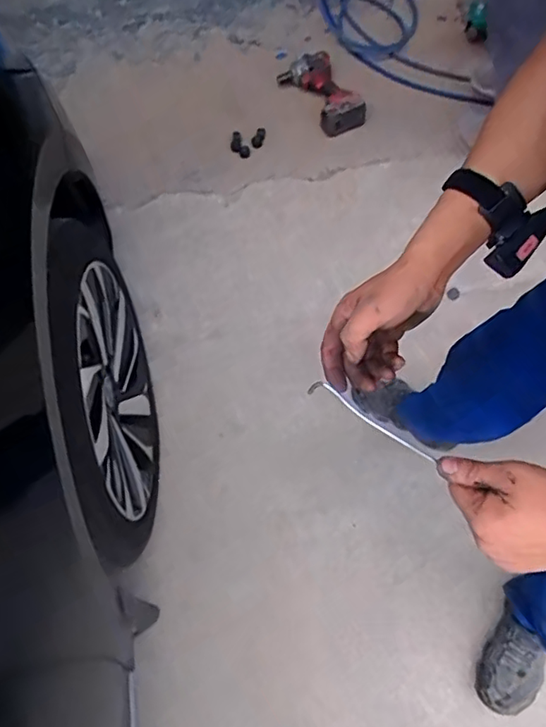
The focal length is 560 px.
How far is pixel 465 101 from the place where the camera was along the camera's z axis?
5.015 feet

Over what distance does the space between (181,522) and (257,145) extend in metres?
1.01

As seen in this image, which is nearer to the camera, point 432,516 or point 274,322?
point 432,516

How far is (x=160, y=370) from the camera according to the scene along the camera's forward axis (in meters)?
1.39

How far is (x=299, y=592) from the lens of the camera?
3.874 ft

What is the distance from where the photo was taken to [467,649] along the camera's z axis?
1.12m

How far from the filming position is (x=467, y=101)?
1.52 meters

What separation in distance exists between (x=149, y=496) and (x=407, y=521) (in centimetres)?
56.1

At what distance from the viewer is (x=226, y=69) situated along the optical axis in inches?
63.91

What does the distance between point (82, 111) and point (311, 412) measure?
105.2 centimetres

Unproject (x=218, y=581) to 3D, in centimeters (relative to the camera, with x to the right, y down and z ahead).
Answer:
(-11.6, 46.5, 119.6)

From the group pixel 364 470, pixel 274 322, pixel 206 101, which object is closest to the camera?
pixel 364 470

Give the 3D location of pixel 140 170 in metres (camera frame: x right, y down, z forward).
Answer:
(-0.349, -0.508, 1.473)

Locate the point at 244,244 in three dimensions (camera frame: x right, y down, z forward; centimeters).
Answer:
(-7.5, -31.3, 147.9)

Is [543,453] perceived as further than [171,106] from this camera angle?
No

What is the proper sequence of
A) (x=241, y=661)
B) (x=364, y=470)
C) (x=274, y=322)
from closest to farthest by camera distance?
(x=241, y=661) < (x=364, y=470) < (x=274, y=322)

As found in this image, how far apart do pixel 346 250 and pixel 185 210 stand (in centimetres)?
43.6

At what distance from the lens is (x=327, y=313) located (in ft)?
4.71

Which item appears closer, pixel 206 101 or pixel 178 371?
pixel 178 371

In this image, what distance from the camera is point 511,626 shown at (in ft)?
3.50

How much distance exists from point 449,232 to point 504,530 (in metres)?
0.26

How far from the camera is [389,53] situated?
164.5 centimetres

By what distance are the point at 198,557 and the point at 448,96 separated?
4.491 ft
